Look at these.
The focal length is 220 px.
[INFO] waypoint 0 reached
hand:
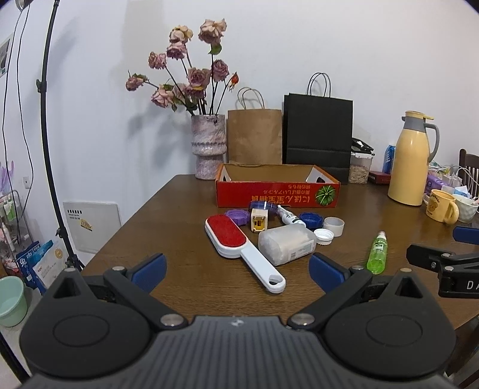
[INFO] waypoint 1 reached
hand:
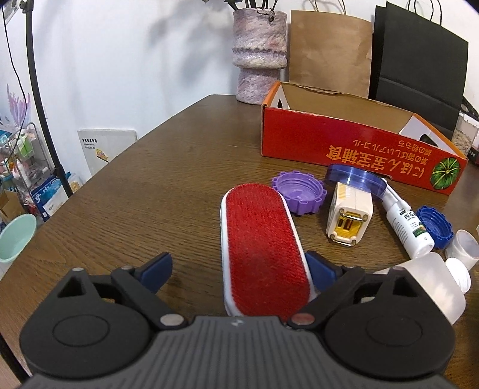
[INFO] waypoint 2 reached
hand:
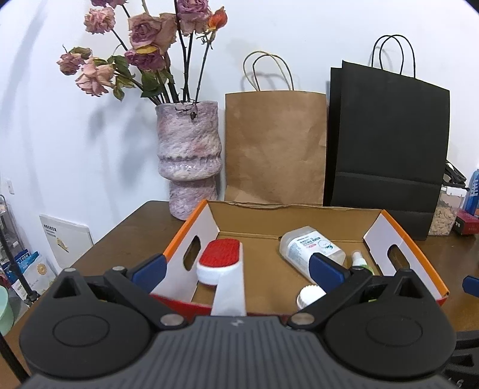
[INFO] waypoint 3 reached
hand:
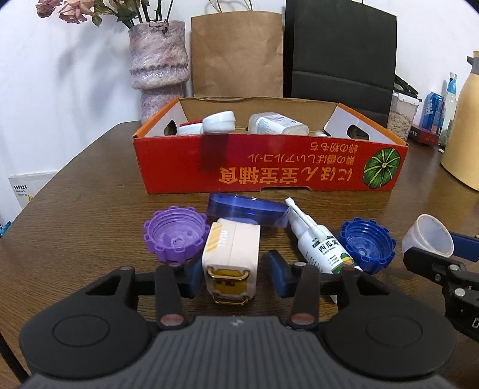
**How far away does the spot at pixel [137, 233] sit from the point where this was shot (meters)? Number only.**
0.191

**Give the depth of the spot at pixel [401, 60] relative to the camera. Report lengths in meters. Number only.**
0.415

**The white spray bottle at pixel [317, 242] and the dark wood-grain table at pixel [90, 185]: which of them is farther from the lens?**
dark wood-grain table

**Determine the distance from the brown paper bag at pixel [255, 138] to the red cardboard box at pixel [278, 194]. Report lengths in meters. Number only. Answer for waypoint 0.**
0.327

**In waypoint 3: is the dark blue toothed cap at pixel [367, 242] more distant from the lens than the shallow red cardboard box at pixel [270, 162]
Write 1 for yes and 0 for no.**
0

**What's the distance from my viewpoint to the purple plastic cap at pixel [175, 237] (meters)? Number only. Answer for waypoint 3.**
0.166

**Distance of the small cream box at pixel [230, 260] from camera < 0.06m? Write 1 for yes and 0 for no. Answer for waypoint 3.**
0

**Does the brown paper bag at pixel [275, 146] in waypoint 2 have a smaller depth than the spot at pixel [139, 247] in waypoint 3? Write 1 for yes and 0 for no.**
0

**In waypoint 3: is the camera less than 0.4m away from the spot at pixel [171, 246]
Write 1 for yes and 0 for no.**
1

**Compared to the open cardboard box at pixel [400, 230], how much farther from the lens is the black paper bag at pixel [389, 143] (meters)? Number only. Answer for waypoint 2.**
0.048

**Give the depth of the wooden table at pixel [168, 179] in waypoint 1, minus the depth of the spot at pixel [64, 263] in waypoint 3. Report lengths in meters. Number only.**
0.097

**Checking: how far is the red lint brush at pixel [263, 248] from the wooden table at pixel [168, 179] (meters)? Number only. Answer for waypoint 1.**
0.159

